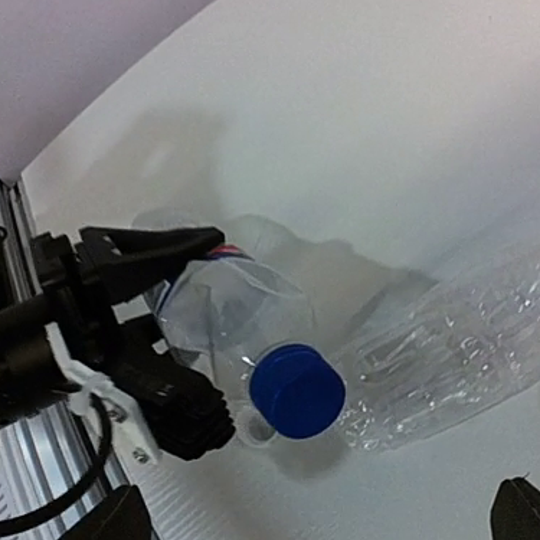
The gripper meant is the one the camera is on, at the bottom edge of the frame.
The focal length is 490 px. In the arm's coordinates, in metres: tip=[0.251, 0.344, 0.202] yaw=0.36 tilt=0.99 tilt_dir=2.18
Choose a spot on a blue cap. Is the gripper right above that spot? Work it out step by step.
Blue cap: at (294, 386)
Spot straight below the gripper: (440, 506)
Error right in the picture ≈ -0.027 m
Error up in the picture ≈ 0.044 m
Picture right, in the arm's axes = (cos(yaw), sin(yaw)) = (cos(0.36), sin(0.36)) = (0.936, 0.352)
Picture up, in the arm's axes = (-sin(yaw), cos(yaw)) = (-0.352, 0.936)
Move = error right × picture right + error up × picture up = -0.027 × (0.936, 0.352) + 0.044 × (-0.352, 0.936) = (-0.041, 0.032) m
New position = tip + move = (0.251, 0.344) + (-0.041, 0.032) = (0.210, 0.376) m
Distance to move = √((-0.041)² + 0.032²) = 0.052 m
Lined up (within 0.02 m)? 0.052 ≥ 0.02, so no
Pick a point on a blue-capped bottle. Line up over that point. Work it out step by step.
Blue-capped bottle: at (231, 313)
Spot straight below the gripper: (440, 506)
Error right in the picture ≈ -0.064 m
Error up in the picture ≈ 0.084 m
Picture right, in the arm's axes = (cos(yaw), sin(yaw)) = (cos(0.36), sin(0.36)) = (0.936, 0.352)
Picture up, in the arm's axes = (-sin(yaw), cos(yaw)) = (-0.352, 0.936)
Move = error right × picture right + error up × picture up = -0.064 × (0.936, 0.352) + 0.084 × (-0.352, 0.936) = (-0.089, 0.056) m
New position = tip + move = (0.251, 0.344) + (-0.089, 0.056) = (0.162, 0.400) m
Distance to move = √((-0.089)² + 0.056²) = 0.105 m
Already lined up (within 0.02 m)? 0.105 ≥ 0.02, so no
